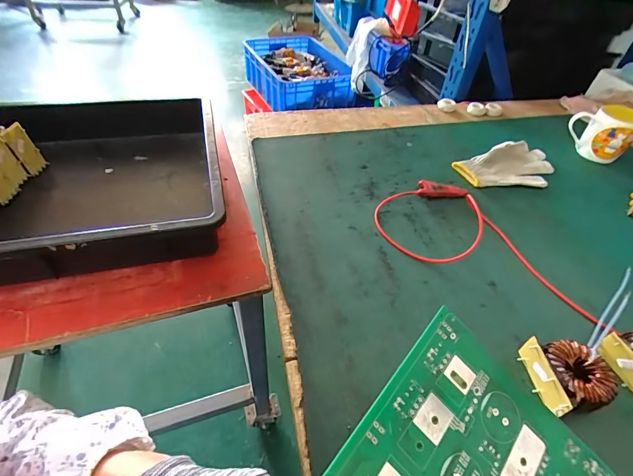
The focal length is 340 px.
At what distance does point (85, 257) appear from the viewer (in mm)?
402

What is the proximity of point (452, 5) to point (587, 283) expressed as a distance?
927 millimetres

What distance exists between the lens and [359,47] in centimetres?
158.3

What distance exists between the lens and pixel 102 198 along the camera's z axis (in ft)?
1.77

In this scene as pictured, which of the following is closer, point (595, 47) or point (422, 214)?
point (422, 214)

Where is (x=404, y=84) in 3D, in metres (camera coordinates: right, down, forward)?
(0.357, -0.622, 1.386)

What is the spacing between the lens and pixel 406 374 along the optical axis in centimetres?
25.4

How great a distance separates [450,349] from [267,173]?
0.45 meters

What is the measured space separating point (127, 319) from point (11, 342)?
0.382 feet

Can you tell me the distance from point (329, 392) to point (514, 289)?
0.29 metres

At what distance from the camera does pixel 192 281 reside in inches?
18.00

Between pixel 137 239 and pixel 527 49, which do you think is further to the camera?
pixel 527 49

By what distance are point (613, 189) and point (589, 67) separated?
0.77 meters

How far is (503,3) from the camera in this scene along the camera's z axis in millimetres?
772

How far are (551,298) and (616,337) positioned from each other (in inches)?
3.13

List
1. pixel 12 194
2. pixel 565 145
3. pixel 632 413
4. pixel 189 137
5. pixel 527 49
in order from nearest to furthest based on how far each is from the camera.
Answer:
pixel 632 413 < pixel 12 194 < pixel 189 137 < pixel 565 145 < pixel 527 49

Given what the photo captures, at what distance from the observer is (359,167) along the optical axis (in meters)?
0.65

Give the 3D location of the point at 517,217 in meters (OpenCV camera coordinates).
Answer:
(0.340, -0.035, 0.577)

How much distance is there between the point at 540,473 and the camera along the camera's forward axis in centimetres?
25.5

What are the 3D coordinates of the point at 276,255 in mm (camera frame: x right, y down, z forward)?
(-57, 25, 486)

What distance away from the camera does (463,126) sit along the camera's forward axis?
2.531 ft

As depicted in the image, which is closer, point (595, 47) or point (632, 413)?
point (632, 413)

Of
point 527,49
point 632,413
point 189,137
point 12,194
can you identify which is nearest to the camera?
point 632,413
